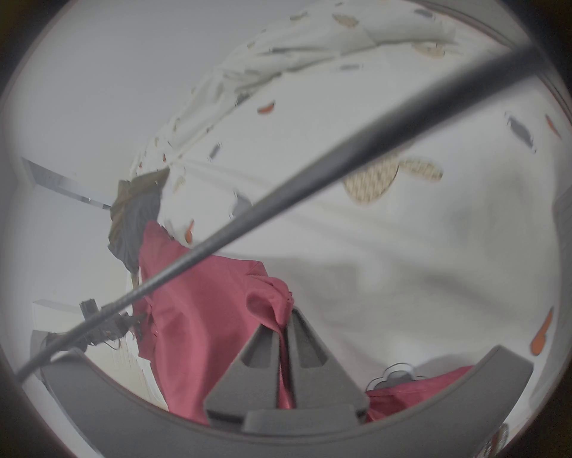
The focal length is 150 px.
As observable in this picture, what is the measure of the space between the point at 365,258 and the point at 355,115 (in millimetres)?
141

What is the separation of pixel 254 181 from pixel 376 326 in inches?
7.33

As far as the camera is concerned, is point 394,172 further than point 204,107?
No

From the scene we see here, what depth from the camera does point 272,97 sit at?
0.219 metres

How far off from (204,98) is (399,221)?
501 mm

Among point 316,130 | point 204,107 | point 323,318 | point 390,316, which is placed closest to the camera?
point 390,316

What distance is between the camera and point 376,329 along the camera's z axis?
0.280 feet

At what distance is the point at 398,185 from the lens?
0.321ft

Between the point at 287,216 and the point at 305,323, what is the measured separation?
0.095 metres

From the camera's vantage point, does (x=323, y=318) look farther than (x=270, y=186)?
No

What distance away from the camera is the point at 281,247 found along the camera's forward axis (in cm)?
14.1

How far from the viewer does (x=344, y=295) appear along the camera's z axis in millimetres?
103

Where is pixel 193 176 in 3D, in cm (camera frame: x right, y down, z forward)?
(-21.2, -12.3, 31.4)

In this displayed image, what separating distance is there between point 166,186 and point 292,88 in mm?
517

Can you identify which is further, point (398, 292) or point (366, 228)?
point (366, 228)

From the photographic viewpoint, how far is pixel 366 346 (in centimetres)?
8.5

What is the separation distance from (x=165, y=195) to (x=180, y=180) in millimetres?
131

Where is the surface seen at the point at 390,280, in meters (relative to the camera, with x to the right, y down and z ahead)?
(0.071, 0.034, 0.089)

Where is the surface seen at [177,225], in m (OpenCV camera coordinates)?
(-0.238, -0.008, 0.298)

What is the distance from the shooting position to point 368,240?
103 mm

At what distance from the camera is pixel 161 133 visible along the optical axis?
1.937 ft

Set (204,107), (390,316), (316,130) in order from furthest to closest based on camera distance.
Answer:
1. (204,107)
2. (316,130)
3. (390,316)

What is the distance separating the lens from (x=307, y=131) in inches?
6.14
